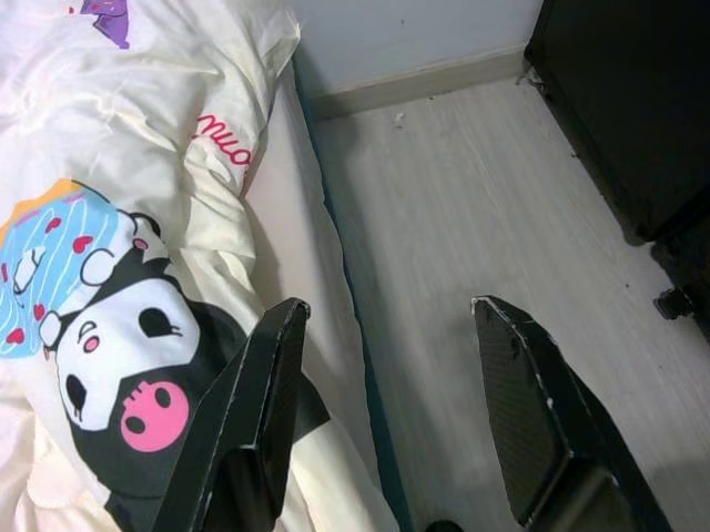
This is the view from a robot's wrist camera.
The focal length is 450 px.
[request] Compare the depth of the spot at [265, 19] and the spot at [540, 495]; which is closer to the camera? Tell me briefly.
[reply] the spot at [540, 495]
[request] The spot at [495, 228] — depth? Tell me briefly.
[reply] Somewhere near 86.7 centimetres.
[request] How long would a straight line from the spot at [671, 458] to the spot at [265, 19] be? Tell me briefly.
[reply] Somewhere around 81.9 centimetres.
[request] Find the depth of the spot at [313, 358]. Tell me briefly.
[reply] Looks like 37.3 centimetres.
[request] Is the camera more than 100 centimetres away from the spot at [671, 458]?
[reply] No
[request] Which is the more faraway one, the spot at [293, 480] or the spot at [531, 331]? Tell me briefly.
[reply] The spot at [293, 480] is further away.
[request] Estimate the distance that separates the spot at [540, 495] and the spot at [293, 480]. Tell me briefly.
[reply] Best guess: 22.4 centimetres.
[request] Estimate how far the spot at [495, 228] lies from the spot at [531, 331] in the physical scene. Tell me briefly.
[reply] Around 81.6 centimetres, point to point.
